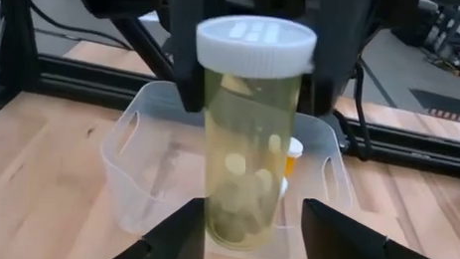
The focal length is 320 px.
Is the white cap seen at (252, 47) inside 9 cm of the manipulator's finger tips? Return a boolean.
True
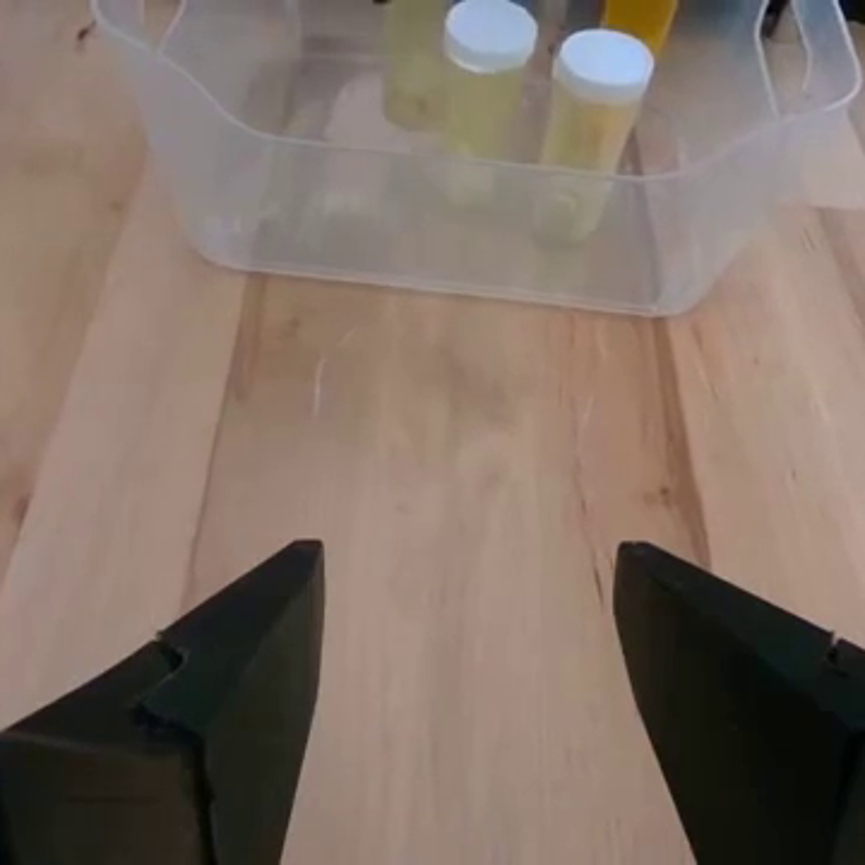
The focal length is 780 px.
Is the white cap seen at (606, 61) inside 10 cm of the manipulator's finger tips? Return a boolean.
False
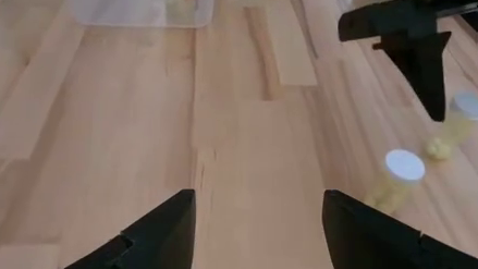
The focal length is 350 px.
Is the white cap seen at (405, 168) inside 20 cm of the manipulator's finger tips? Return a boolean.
True
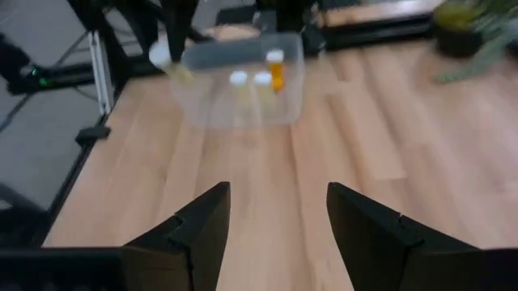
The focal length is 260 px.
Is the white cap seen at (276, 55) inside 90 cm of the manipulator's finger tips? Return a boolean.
True
